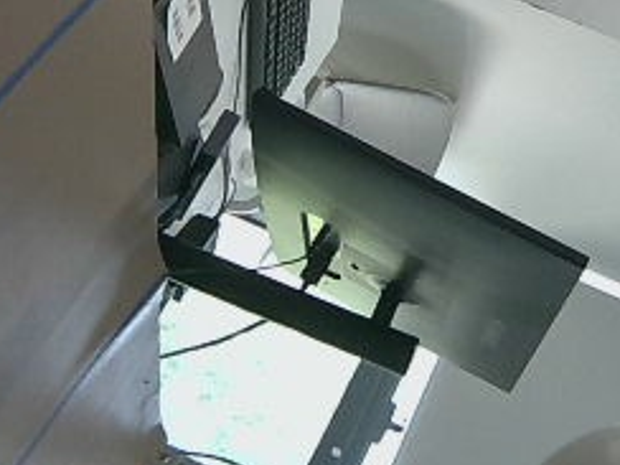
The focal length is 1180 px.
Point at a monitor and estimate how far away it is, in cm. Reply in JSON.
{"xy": [415, 255], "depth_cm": 110.2}
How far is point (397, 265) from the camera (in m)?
1.14
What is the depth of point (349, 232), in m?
1.14
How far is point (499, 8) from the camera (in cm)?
242.6
